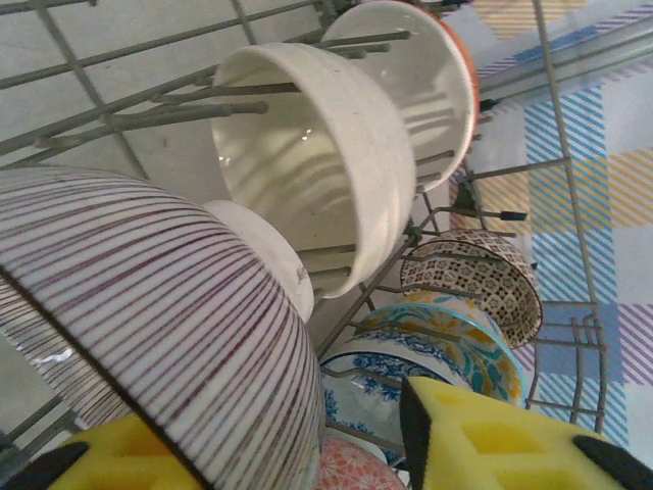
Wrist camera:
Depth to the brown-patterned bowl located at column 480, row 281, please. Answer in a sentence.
The camera sees the brown-patterned bowl located at column 480, row 281 at a depth of 31.8 cm.

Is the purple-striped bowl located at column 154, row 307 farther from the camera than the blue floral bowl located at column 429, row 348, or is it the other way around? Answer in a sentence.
Between the purple-striped bowl located at column 154, row 307 and the blue floral bowl located at column 429, row 348, the one lying at greater depth is the blue floral bowl.

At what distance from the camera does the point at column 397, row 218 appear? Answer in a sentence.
The distance from the camera to the point at column 397, row 218 is 15.9 cm.

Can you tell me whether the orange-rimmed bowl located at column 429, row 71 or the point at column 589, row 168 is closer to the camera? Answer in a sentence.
Comparing how far the orange-rimmed bowl located at column 429, row 71 and the point at column 589, row 168 are from the camera, the nearer is the orange-rimmed bowl located at column 429, row 71.

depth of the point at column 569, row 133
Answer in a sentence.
From where the picture was taken, the point at column 569, row 133 is about 50.3 cm away.

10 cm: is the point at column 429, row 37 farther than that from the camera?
yes

